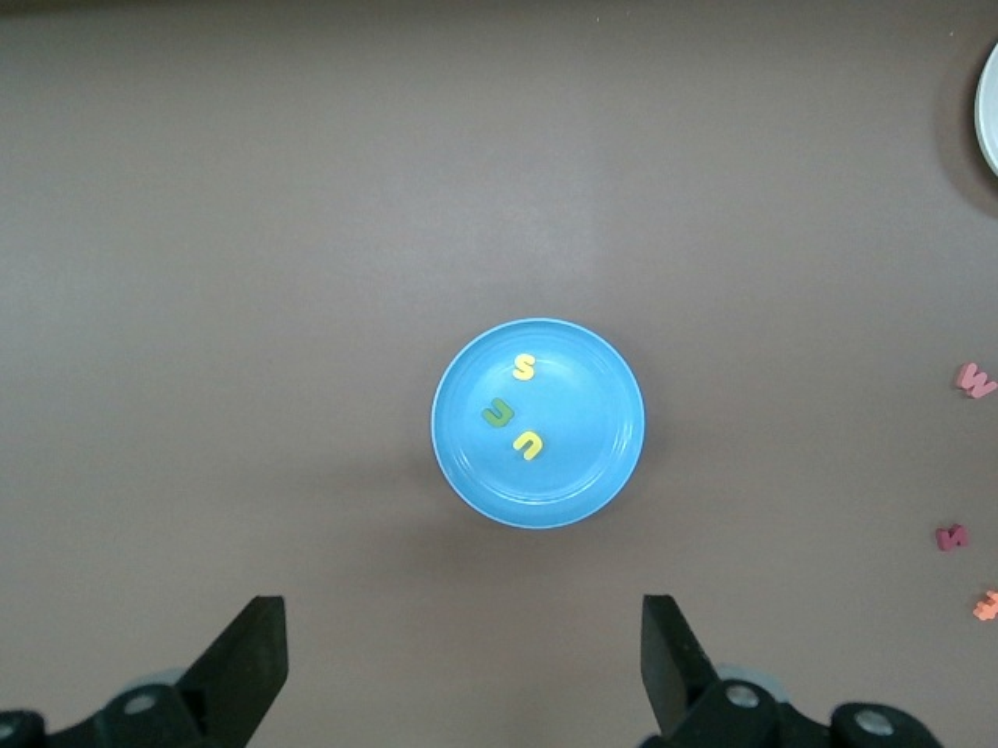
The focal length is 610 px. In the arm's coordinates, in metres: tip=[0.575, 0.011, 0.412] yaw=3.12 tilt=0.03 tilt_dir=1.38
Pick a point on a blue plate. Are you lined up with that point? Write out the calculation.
Blue plate: at (538, 409)
Where the gripper would land: (495, 396)
Gap right in the image: about 0.041 m
Gap up in the image: about -0.013 m
Image right, in the arm's axes = (cos(yaw), sin(yaw)) = (cos(3.12), sin(3.12)) = (-1.000, 0.022)
Image up, in the arm's axes = (-sin(yaw), cos(yaw)) = (-0.022, -1.000)
Move = gap right * image right + gap up * image up = 0.041 * (-1.000, 0.022) + (-0.013) * (-0.022, -1.000) = (-0.041, 0.014) m
Goal = tip + move = (0.575, 0.011) + (-0.041, 0.014) = (0.534, 0.025) m
Distance to move = sqrt((-0.041)^2 + 0.014^2) = 0.043 m
Lined up (within 0.02 m)? 0.043 >= 0.02, so no
